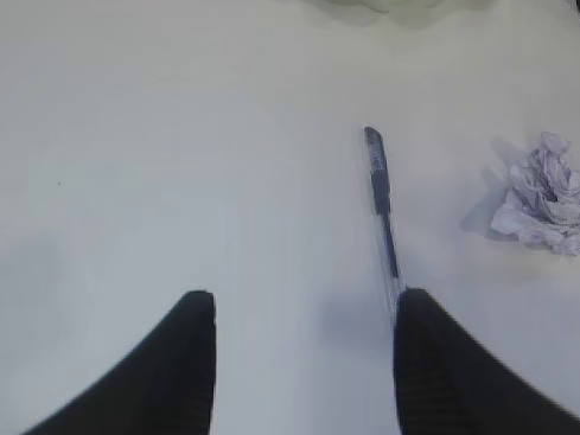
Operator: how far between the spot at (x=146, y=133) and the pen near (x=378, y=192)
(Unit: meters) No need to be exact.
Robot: ~0.17 meters
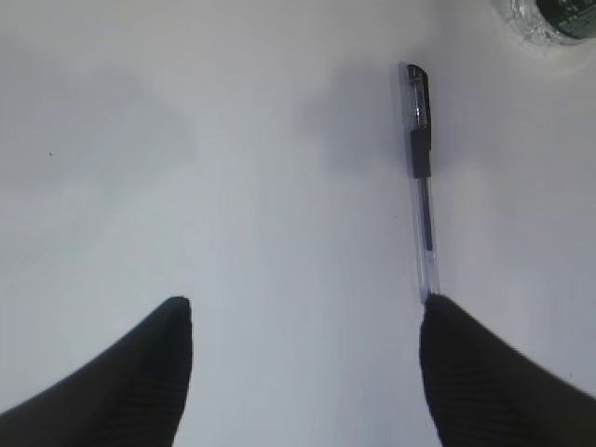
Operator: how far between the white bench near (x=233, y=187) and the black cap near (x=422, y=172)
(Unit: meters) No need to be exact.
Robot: ~0.12 meters
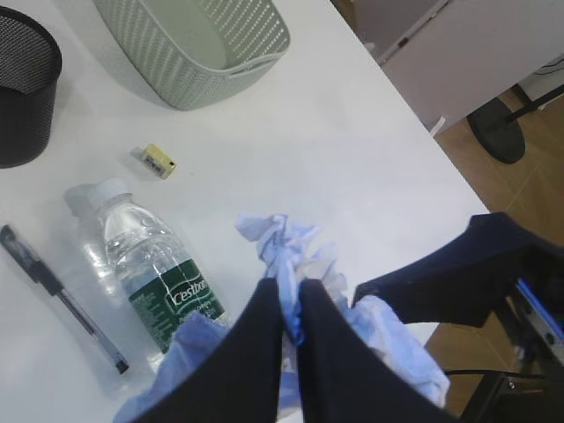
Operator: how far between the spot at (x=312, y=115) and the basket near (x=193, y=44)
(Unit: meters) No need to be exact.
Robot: ~0.18 meters
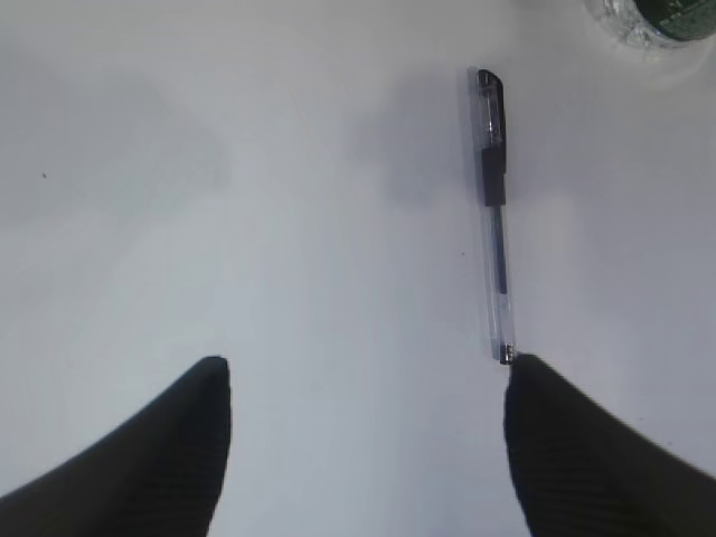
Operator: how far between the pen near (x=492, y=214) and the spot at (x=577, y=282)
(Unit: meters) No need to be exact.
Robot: ~0.06 meters
